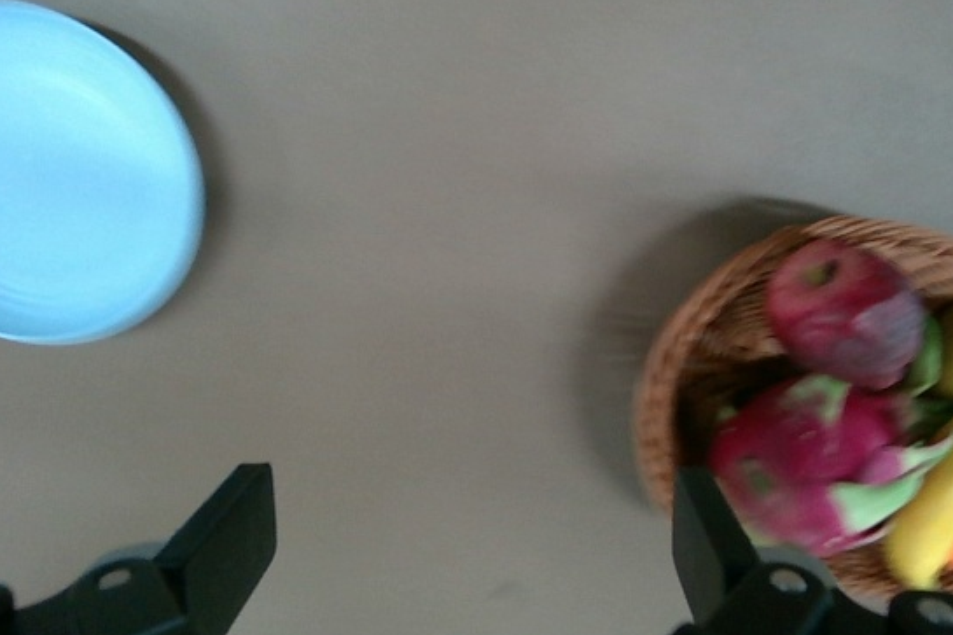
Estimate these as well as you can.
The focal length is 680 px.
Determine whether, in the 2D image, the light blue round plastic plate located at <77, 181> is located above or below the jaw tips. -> above
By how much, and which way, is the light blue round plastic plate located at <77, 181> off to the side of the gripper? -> 25.1 centimetres left
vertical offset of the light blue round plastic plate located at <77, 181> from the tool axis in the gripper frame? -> 8.2 centimetres up
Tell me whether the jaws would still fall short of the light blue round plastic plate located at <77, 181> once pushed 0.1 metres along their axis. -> yes
